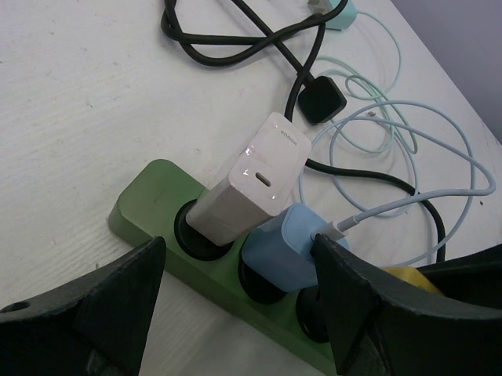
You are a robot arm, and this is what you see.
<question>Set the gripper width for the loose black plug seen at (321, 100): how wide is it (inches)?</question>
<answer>Close to 1.5in.</answer>
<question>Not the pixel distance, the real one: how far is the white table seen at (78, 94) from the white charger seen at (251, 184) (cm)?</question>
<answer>Around 14.4cm, point to point.</answer>
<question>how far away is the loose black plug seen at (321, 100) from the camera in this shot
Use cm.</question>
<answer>Approximately 27.5cm.</answer>
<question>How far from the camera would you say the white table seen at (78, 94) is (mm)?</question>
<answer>I'd estimate 196mm.</answer>
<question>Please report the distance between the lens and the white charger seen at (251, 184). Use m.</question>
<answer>Somewhere near 0.130m.</answer>
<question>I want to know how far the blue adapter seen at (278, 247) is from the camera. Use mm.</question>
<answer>The depth is 149mm.</answer>
